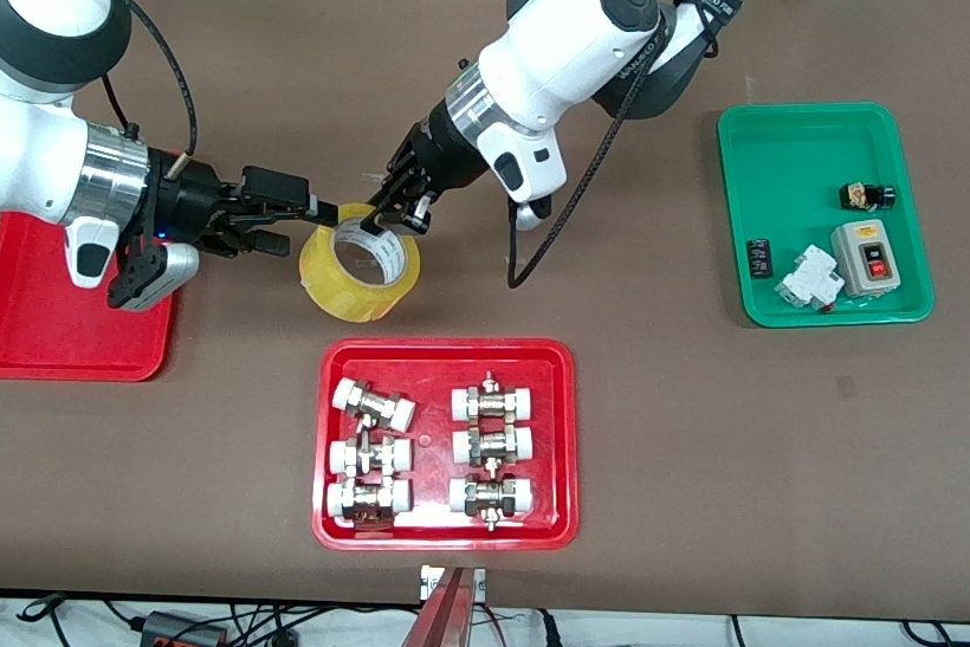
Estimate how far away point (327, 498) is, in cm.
96.2
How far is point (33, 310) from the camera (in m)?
1.080
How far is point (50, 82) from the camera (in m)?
0.530
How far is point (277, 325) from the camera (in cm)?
107.4
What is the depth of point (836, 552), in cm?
97.8
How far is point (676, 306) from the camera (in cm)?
108.5
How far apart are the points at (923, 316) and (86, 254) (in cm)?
102.9
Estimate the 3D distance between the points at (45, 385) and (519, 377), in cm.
63.9
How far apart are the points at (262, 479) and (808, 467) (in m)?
0.716
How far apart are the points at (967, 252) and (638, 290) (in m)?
0.478
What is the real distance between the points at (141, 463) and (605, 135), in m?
0.797
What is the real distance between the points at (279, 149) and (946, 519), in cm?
104.4
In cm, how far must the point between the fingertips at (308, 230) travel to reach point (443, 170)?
16.8
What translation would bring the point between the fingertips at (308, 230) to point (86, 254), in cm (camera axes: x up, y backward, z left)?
-2.1, 14.3, 14.9
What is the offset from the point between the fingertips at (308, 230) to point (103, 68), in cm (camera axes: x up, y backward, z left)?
11.4, 22.1, 9.8
